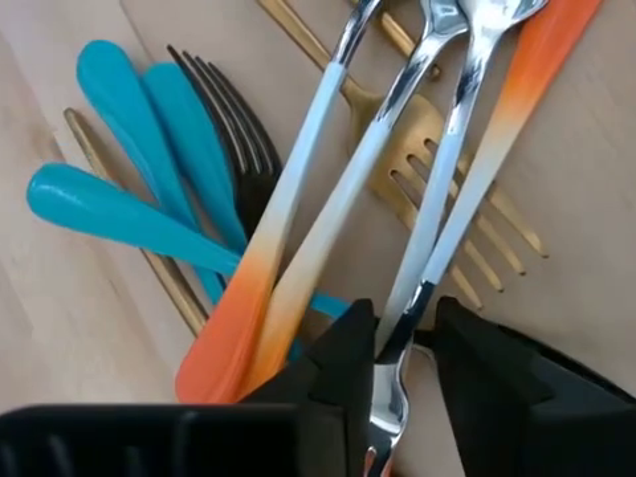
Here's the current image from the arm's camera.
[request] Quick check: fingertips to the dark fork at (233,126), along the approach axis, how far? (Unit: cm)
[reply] around 3 cm
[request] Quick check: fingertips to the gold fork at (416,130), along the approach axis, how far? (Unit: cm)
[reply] around 2 cm
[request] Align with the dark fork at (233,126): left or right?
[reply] left
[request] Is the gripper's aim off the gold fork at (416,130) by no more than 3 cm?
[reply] no
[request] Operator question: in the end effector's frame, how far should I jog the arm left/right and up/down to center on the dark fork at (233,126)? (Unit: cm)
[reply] left: 5 cm and up: 4 cm
